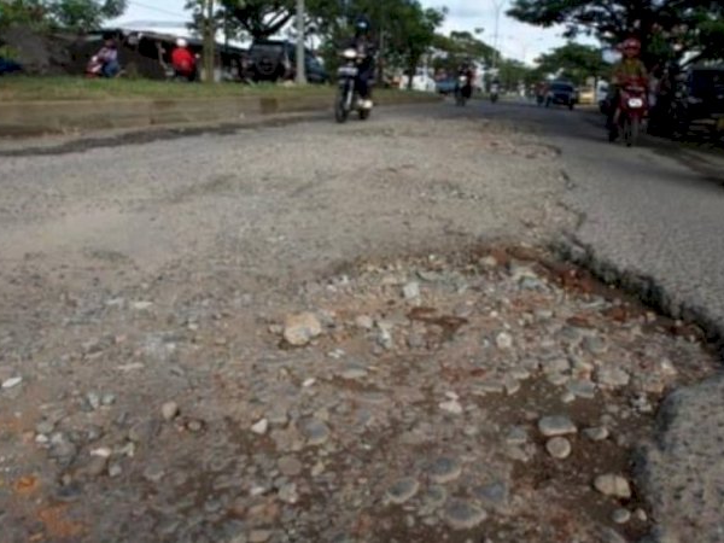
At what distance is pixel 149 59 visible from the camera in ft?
82.5

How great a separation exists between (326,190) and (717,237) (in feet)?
7.47

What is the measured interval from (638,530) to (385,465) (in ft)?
1.67

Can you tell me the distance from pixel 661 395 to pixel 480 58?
81916mm

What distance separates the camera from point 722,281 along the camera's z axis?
278 centimetres

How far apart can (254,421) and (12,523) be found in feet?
1.68

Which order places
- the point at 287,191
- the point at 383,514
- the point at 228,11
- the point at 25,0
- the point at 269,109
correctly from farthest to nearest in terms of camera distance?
the point at 228,11 → the point at 269,109 → the point at 25,0 → the point at 287,191 → the point at 383,514

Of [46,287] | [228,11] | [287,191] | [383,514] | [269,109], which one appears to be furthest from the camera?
[228,11]

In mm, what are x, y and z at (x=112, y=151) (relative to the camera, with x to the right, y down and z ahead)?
(-2195, -1062, 6484)

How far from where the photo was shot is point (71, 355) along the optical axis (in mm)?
2001

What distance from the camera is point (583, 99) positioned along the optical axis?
53.9m

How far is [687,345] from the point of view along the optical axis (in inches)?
85.9

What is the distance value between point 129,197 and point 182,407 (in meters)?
2.74

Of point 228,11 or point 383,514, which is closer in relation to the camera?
point 383,514

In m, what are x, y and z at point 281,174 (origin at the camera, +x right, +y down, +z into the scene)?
(-0.56, -0.68, 5.07)

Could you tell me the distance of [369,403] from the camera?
1758mm

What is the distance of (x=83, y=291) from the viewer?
8.38 ft

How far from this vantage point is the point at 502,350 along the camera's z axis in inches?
82.4

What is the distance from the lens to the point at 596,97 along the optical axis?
55058 mm

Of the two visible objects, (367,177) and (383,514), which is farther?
(367,177)

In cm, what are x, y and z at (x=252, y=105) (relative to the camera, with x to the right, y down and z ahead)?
(-192, -293, 1277)

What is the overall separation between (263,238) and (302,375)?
1.49 meters

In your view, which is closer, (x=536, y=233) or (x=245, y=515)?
(x=245, y=515)
